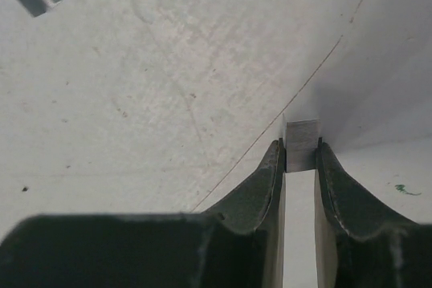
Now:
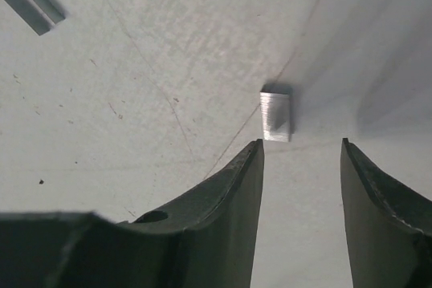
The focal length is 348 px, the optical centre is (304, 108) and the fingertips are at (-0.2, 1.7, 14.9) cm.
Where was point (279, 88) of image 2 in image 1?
[315, 82]
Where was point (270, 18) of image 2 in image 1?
[314, 0]
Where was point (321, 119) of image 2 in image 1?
[361, 119]
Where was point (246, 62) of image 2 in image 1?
[280, 51]
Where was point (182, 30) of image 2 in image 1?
[208, 14]
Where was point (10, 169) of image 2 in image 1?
out of view
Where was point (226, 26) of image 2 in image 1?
[260, 10]
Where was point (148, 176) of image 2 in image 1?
[153, 182]
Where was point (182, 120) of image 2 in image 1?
[198, 119]
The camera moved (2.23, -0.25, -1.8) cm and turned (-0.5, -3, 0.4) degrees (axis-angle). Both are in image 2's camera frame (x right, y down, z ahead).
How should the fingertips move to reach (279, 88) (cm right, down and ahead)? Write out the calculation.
In image 1: (315, 82)
Lens distortion: small
Corrected for the turn = (315, 82) rotated by (0.5, 3, -0.4) degrees = (333, 79)
Shift in x = 333 - 279 = 54 px
Pixels from centre = 333 - 304 = 29 px
Depth = (focal length · move right - pixels from centre · move ahead) / shift = (348 · 2.23 - 29 · (-1.8)) / 54 = (776.04 - (-52.2)) / 54 = 828.24 / 54 = 15.3 cm
Right of the camera = (x - centre x) · depth / focal length = (279 - 304) · 15.3 / 348 = -1.1 cm
Down from the camera = (y - centre y) · depth / focal length = (88 - 108) · 15.3 / 348 = -0.9 cm
Offset = (right, down, depth) - fingertips = (-1.1, -0.9, 15.3) - (-0.2, 1.7, 14.9) = (-0.9, -2.6, 0.4) cm
Would the fingertips close on that exact spot? no
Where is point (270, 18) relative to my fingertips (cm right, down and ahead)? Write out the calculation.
In image 1: (314, 0)
Lens distortion: small
Corrected for the turn = (314, 0) rotated by (0.5, 3, -0.4) degrees = (332, -4)
Shift in x = 332 - 270 = 62 px
Pixels from centre = 332 - 304 = 28 px
Depth = (focal length · move right - pixels from centre · move ahead) / shift = (348 · 2.23 - 28 · (-1.8)) / 62 = (776.04 - (-50.4)) / 62 = 826.44 / 62 = 13.3 cm
Right of the camera = (x - centre x) · depth / focal length = (270 - 304) · 13.3 / 348 = -1.3 cm
Down from the camera = (y - centre y) · depth / focal length = (18 - 108) · 13.3 / 348 = -3.4 cm
Offset = (right, down, depth) - fingertips = (-1.3, -3.4, 13.3) - (-0.2, 1.7, 14.9) = (-1.1, -5.1, -1.6) cm
Would the fingertips close on that exact spot? no
